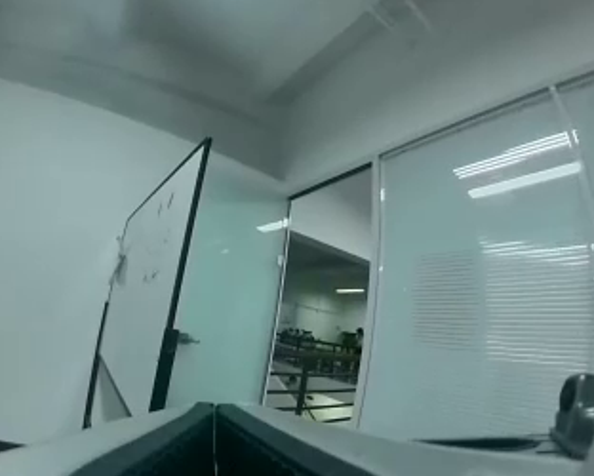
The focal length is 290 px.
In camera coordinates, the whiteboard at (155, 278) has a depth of 0.81 m.
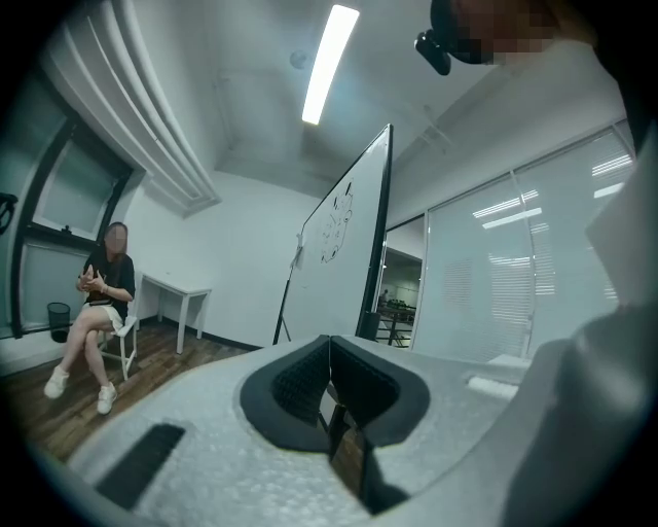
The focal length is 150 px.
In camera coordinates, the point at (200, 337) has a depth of 1.73 m.
